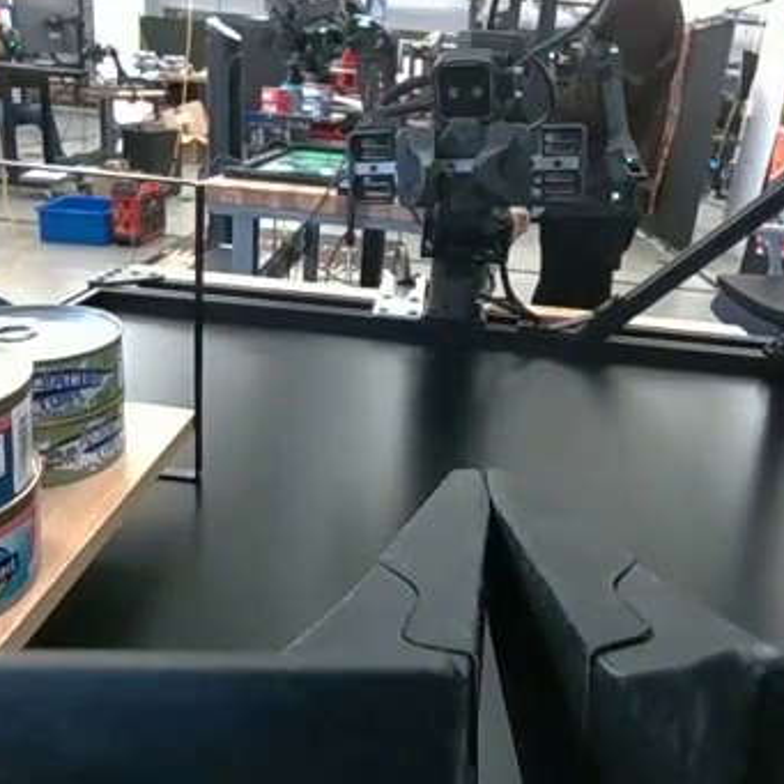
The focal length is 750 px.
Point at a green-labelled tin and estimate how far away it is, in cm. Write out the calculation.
Position in the image: (77, 442)
Opposite edges: (76, 419), (91, 472)
Apparent size = sqrt((91 - 76)^2 + (472 - 419)^2) = 55 px
Actual size: about 2.8 cm
Distance = focal length * actual size / apparent size = 750 * 2.8 / 55 = 38.2 cm
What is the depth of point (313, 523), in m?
0.421
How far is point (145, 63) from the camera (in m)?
4.349
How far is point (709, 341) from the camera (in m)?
0.784
